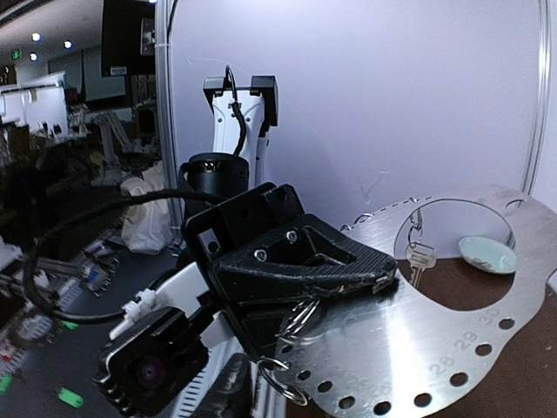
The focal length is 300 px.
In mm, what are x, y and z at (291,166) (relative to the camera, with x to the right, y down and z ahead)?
(22, -97, 722)

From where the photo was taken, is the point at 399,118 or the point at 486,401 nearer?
the point at 486,401

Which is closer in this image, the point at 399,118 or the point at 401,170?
the point at 399,118

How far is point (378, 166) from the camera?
708mm

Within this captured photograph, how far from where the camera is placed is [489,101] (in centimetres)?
61.0

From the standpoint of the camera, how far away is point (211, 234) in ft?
0.522

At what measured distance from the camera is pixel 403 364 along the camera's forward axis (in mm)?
62

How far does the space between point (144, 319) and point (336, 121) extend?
2.083 feet

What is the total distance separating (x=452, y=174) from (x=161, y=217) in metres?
0.775

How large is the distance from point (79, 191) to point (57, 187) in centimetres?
32.1

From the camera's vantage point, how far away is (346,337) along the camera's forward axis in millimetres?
84

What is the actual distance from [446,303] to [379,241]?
20.74 inches

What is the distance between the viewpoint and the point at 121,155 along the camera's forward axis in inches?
46.89

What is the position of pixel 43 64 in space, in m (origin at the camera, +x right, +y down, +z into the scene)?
(-4.458, -2.636, 3.799)

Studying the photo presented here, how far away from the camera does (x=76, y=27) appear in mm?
3225

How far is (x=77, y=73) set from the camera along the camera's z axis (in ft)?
13.296

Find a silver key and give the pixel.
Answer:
(419, 254)

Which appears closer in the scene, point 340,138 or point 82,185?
point 340,138
